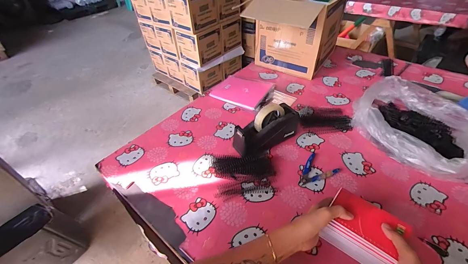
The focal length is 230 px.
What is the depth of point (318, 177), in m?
0.631
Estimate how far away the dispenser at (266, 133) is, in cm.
69.7
